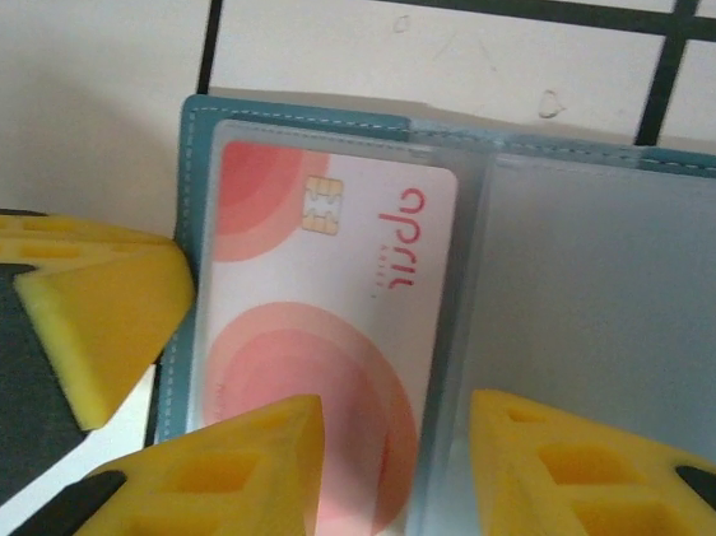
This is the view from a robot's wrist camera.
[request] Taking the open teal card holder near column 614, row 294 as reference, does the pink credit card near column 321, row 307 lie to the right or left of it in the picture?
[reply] Left.
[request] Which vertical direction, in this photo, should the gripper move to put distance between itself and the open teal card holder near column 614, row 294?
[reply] Down.
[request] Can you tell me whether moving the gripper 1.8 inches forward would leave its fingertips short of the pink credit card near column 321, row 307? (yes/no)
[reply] No.
